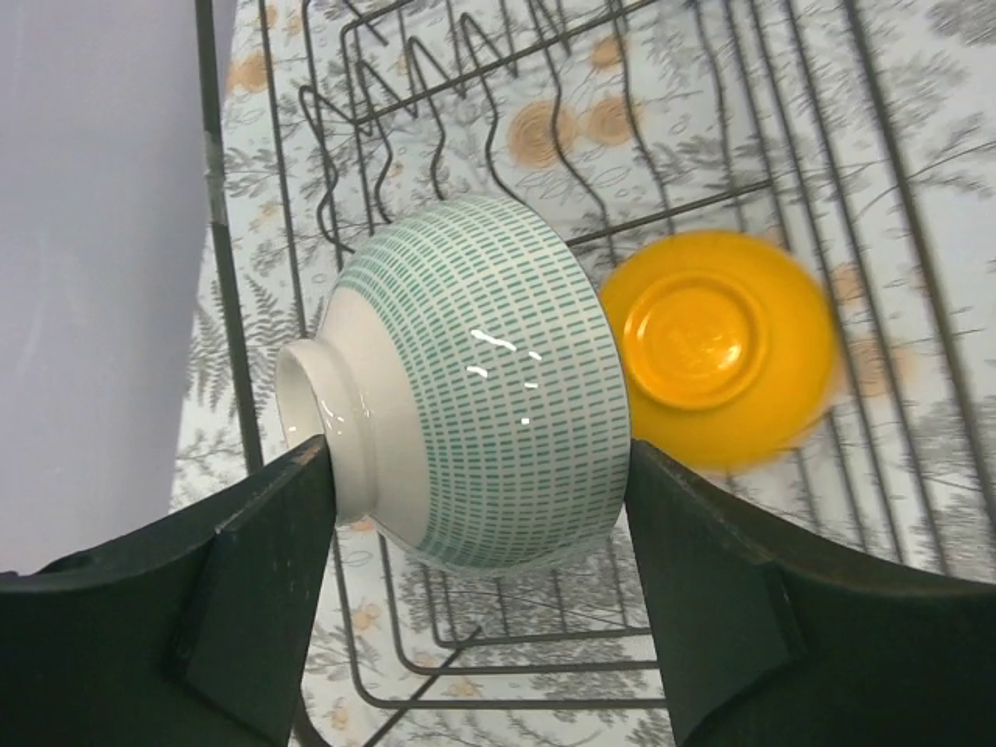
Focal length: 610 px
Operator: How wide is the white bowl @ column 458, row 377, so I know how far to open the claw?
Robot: 6.8 cm
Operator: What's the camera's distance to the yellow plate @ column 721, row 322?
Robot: 22.2 cm
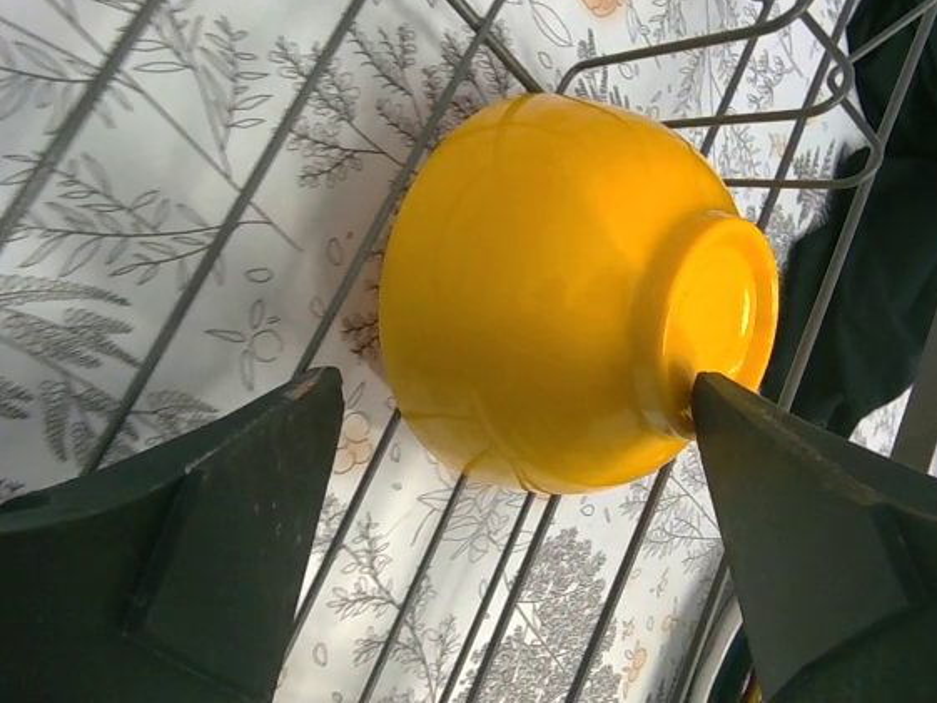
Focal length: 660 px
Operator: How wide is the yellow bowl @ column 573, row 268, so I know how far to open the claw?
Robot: 8.7 cm
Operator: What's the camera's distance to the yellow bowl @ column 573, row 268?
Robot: 12.5 cm
